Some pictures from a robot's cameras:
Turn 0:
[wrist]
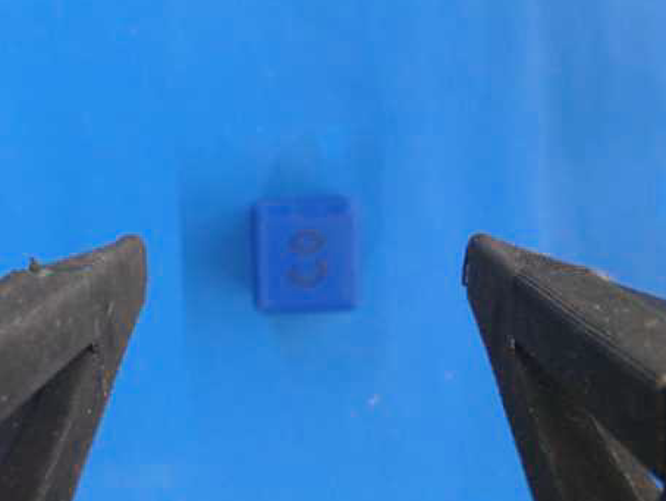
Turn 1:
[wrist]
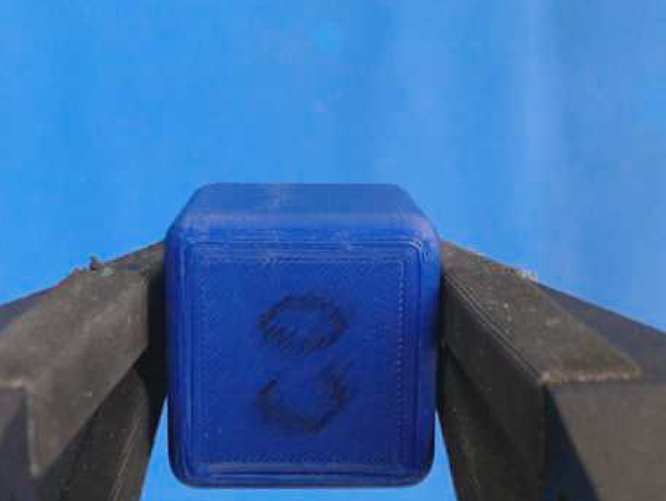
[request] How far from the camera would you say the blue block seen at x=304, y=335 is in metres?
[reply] about 0.134 metres
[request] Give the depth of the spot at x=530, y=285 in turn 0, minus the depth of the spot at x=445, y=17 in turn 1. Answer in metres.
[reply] -0.241 metres
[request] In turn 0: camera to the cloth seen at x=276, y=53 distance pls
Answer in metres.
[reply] about 0.361 metres
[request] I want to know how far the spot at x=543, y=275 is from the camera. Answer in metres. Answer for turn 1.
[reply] about 0.395 metres
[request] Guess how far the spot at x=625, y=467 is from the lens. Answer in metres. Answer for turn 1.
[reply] about 0.089 metres
